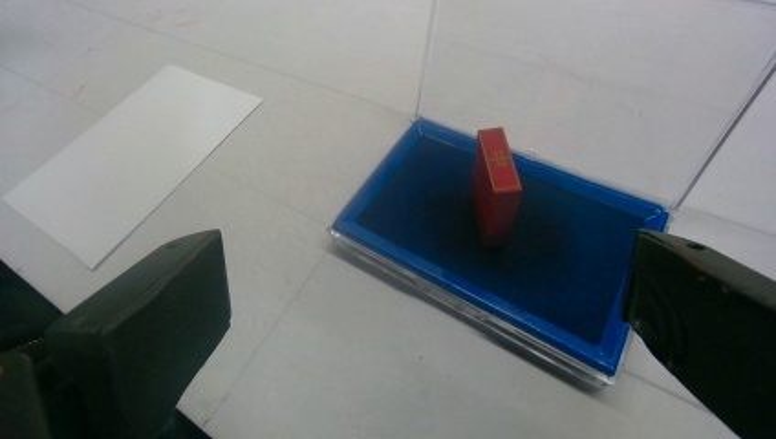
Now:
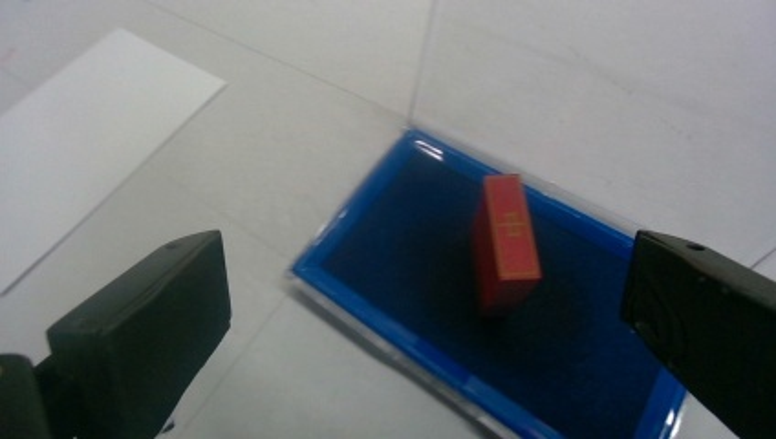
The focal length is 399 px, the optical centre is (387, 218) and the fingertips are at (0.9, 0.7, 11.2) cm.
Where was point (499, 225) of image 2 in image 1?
[490, 160]
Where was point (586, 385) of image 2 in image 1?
[569, 289]
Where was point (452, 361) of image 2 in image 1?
[468, 281]
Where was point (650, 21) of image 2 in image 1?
[603, 32]
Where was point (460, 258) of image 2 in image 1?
[465, 209]
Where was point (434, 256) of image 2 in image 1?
[445, 209]
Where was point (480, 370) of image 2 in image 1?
[489, 285]
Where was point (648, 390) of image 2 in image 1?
[616, 289]
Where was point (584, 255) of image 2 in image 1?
[561, 199]
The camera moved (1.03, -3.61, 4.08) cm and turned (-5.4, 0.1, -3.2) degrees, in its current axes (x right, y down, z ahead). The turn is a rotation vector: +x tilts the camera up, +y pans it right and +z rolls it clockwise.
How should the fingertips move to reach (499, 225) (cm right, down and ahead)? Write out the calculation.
In image 1: (490, 160)
Lens distortion: small
Corrected for the turn = (490, 160) rotated by (5.4, -0.1, 3.2) degrees = (495, 127)
Parallax in y = 127 - 225 = -98 px
Pixels from centre = 127 - 218 = -91 px
Depth = (focal length × move down - pixels from centre × move ahead) / parallax = (399 × (-3.61) - (-91) × 4.08) / (-98) = (-1440.39 - (-371.28)) / (-98) = -1069.11 / (-98) = 10.9 cm
Right of the camera = (x - centre x) × depth / focal length = (499 - 387) × 10.9 / 399 = 3.1 cm
Down from the camera = (y - centre y) × depth / focal length = (225 - 218) × 10.9 / 399 = 0.2 cm
From the fingertips = (right, down, depth) - fingertips = (3.1, 0.2, 10.9) - (0.9, 0.7, 11.2) = (2.2, -0.5, -0.3) cm
If I closed now, would that point be between the fingertips? maybe
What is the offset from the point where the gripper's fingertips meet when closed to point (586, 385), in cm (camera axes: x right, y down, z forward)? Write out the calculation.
In image 1: (569, 289)
Lens distortion: small
Corrected for the turn = (569, 289) rotated by (5.4, -0.1, 3.2) degrees = (563, 261)
Parallax in y = 261 - 385 = -124 px
Pixels from centre = 261 - 218 = 43 px
Depth = (focal length × move down - pixels from centre × move ahead) / parallax = (399 × (-3.61) - 43 × 4.08) / (-124) = (-1440.39 - 175.44) / (-124) = -1615.83 / (-124) = 13.0 cm
Right of the camera = (x - centre x) × depth / focal length = (586 - 387) × 13.0 / 399 = 6.5 cm
Down from the camera = (y - centre y) × depth / focal length = (385 - 218) × 13.0 / 399 = 5.4 cm
From the fingertips = (right, down, depth) - fingertips = (6.5, 5.4, 13.0) - (0.9, 0.7, 11.2) = (5.6, 4.7, 1.8) cm
If I closed now, would that point be between the fingertips? no
